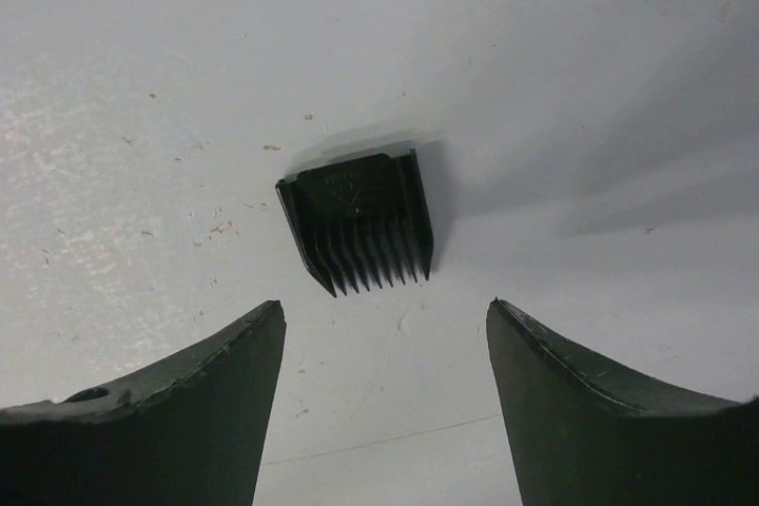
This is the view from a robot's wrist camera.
Operator: how far away is the comb attachment at (x=357, y=219) from the camera in this shot
I need it in mm. Leave out the unit.
Robot: 162
Operator: Lateral shift needed to align the end effector with the comb attachment at (x=357, y=219) (mm)?
Robot: left: 10
